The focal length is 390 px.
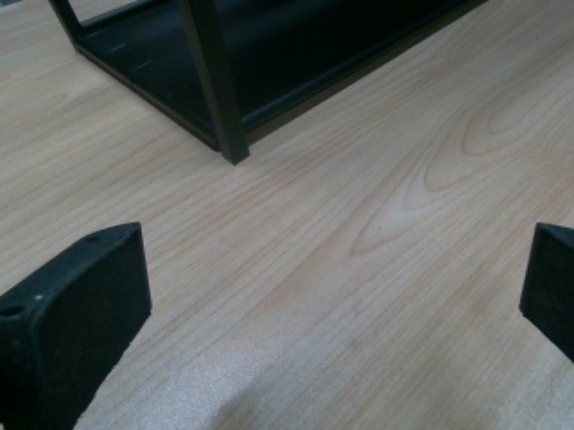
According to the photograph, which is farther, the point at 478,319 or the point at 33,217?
the point at 33,217

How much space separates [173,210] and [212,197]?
0.018 meters

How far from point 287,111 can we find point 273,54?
0.188 feet

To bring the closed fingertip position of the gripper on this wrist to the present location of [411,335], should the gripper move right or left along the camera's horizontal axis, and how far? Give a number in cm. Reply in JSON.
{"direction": "right", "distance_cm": 2.8}

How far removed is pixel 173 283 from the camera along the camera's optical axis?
148 mm

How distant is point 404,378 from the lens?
0.115m

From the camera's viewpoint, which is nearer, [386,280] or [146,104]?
[386,280]

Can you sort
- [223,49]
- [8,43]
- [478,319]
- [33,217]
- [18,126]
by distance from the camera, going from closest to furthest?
[478,319] < [223,49] < [33,217] < [18,126] < [8,43]

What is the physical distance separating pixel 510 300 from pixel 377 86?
144 millimetres

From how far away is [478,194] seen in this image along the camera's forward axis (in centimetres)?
16.1

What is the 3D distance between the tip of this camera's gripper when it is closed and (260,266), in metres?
0.044

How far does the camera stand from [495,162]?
0.567 feet

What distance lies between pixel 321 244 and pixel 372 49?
146mm

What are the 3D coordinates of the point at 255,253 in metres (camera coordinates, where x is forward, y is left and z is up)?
(0.153, 0.012, -0.015)

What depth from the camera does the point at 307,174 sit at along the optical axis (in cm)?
18.1

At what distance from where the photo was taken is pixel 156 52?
0.262m

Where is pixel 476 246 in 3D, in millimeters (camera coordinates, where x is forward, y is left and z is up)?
(144, -71, -12)

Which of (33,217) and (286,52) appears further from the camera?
(286,52)

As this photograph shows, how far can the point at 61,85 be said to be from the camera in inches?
10.68

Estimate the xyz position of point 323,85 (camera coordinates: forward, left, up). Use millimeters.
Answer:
(217, -21, 73)

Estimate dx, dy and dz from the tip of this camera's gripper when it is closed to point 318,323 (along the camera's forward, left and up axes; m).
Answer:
(0.017, 0.001, -0.029)

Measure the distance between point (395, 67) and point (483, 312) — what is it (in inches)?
6.58

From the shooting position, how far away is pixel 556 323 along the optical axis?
3.12 inches

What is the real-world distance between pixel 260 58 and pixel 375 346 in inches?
7.38

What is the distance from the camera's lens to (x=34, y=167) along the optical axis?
208 mm

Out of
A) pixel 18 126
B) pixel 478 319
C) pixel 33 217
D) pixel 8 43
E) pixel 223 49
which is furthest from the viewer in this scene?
pixel 8 43

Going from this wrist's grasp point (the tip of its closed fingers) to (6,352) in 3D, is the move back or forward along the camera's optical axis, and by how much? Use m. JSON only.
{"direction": "back", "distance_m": 0.055}
